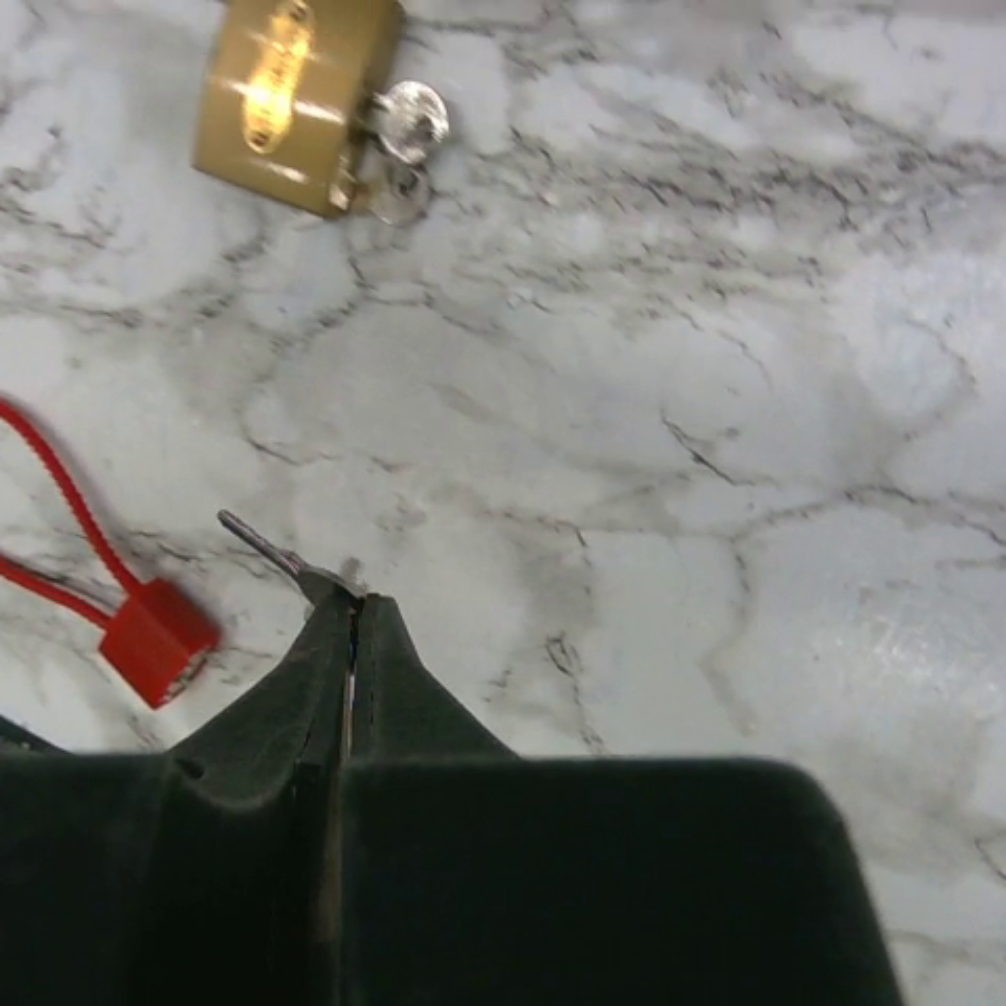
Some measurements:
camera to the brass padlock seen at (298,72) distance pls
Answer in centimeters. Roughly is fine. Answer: 21 cm.
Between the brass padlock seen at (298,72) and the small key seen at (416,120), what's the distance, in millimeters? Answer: 33 mm.
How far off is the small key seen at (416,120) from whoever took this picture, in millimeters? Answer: 221 mm.
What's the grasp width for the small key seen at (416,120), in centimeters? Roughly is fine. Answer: 2 cm.
